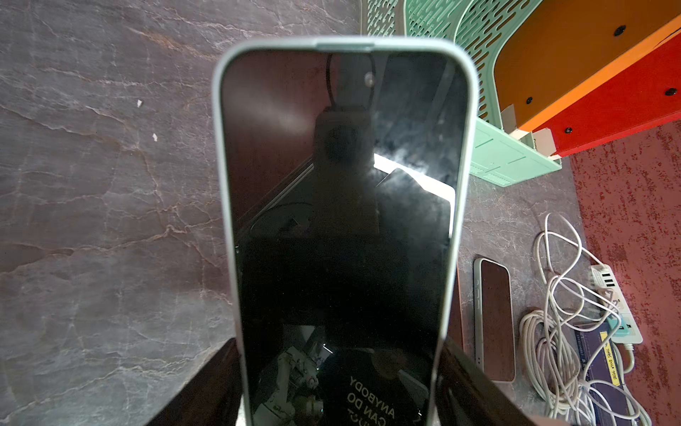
Need to know the nearer one: the spot at x=200, y=119 or the spot at x=381, y=63. the spot at x=381, y=63
what depth is the spot at x=476, y=62 at 13.8 in
What's the z-distance of the spot at x=409, y=246 from the camera? 3.0 in
Which is closer to the camera if you compare the spot at x=92, y=197 and the spot at x=519, y=112? the spot at x=92, y=197
I want to know how far the spot at x=492, y=377 is from the camera. 12.2 in
